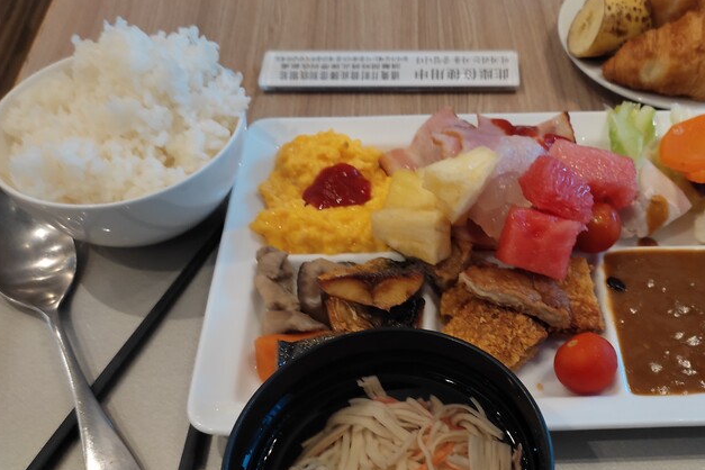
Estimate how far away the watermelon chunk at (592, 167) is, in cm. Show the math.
Endpoints: (548, 151), (637, 191)
Physical size ≈ 4.5 cm
Size in pixels = √((637 − 548)² + (191 − 151)²) = 98 px
Focal length ≈ 760 px
Depth = focal length × physical size ÷ size in pixels = 760 × 4.5 ÷ 98 = 34.9 cm
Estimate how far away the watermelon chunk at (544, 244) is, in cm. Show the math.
Endpoints: (501, 231), (572, 253)
Physical size ≈ 3.2 cm
Size in pixels = √((572 − 501)² + (253 − 231)²) = 74 px
Depth = focal length × physical size ÷ size in pixels = 760 × 3.2 ÷ 74 = 32.9 cm
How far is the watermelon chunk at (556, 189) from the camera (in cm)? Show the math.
Endpoints: (526, 170), (590, 219)
Physical size ≈ 3.6 cm
Size in pixels = √((590 − 526)² + (219 − 170)²) = 81 px
Depth = focal length × physical size ÷ size in pixels = 760 × 3.6 ÷ 81 = 33.8 cm
